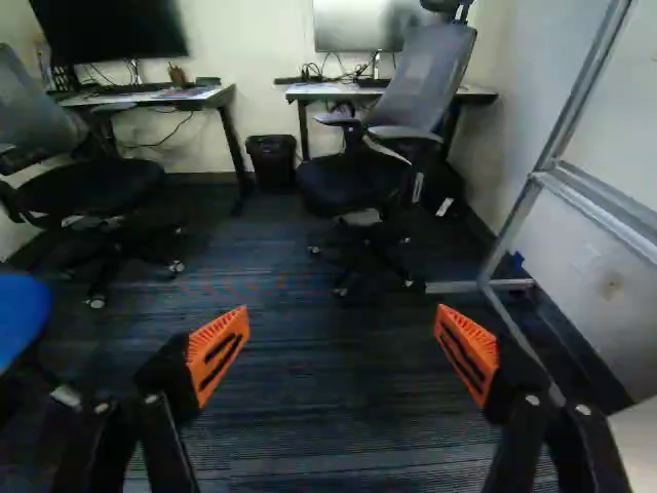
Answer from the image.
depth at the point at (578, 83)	649 millimeters
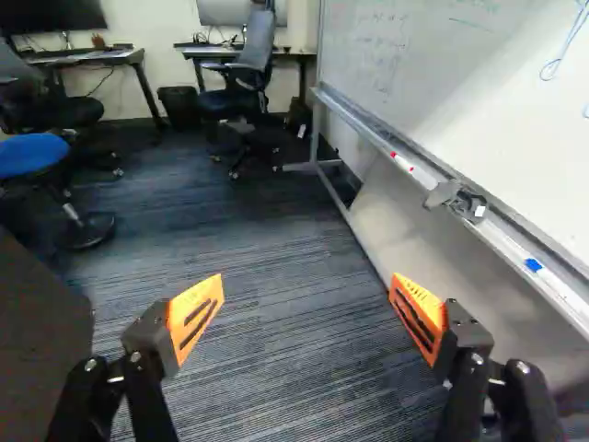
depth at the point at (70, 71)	2090 millimeters
